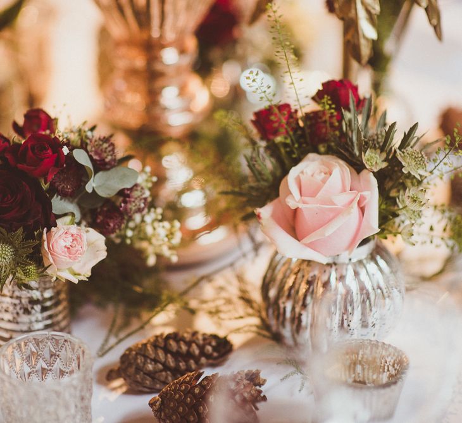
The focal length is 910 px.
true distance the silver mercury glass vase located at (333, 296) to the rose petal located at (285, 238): 6.5 cm.
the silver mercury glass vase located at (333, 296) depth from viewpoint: 64.5 cm.
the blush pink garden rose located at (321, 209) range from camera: 60.4 cm.
